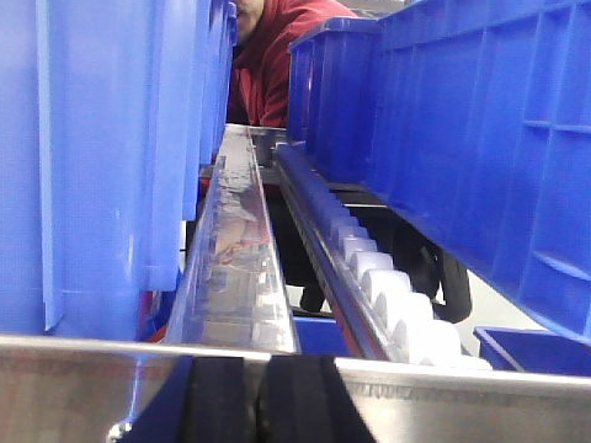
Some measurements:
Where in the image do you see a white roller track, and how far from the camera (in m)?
(397, 311), 0.24 m
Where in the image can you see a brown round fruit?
I can't see the brown round fruit here.
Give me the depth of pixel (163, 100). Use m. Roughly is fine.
Around 0.23 m
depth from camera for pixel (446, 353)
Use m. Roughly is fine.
Around 0.23 m
